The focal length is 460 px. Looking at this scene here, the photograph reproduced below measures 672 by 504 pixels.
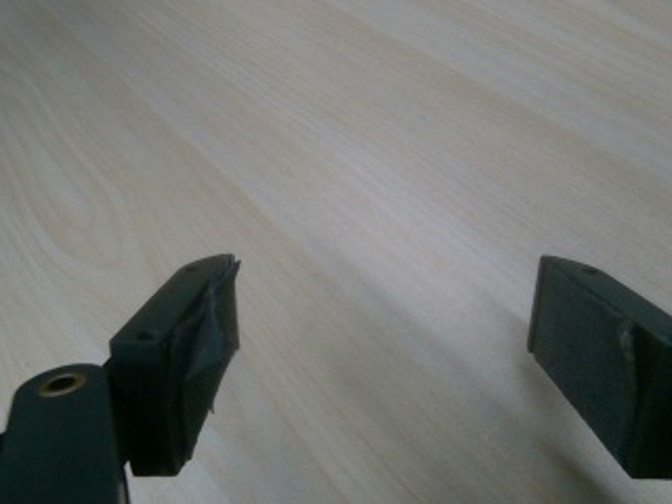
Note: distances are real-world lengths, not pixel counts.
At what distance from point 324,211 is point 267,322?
0.041 m

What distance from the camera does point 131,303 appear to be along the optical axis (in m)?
0.155

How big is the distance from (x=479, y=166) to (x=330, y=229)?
5.2 cm

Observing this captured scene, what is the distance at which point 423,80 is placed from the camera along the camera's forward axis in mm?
163

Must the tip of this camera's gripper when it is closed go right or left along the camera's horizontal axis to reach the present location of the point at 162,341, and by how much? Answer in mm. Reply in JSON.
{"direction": "left", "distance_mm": 35}

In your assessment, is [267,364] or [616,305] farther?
[267,364]

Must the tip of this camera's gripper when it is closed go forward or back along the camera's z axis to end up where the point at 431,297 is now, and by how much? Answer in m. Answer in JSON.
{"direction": "forward", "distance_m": 0.019}

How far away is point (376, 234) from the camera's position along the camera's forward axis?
14.3 cm

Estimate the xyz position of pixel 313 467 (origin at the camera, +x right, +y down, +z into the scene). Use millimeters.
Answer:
(-6, 57, 121)

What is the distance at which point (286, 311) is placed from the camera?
141mm

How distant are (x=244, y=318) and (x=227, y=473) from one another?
44mm

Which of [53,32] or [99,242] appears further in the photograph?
[53,32]

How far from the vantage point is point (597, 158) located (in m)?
0.136

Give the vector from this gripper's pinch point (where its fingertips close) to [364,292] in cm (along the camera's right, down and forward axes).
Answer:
(-0.2, 0.6, 2.5)

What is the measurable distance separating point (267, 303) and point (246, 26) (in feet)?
0.419

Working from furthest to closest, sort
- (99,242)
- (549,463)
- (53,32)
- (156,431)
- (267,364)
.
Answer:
(53,32) → (99,242) → (267,364) → (549,463) → (156,431)

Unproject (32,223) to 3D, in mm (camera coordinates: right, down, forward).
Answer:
(-120, -11, 181)

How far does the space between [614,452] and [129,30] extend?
0.246m

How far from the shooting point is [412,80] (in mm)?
165

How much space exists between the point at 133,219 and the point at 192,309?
11.0 cm

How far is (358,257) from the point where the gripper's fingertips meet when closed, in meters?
0.030

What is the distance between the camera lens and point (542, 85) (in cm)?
15.1

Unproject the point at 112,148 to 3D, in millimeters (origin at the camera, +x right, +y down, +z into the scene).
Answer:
(-92, -43, 188)

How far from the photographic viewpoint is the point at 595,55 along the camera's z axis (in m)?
0.150

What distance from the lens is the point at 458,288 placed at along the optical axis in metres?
0.130

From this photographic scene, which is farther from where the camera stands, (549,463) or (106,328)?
(106,328)

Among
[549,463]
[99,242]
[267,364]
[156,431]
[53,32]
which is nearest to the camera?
[156,431]
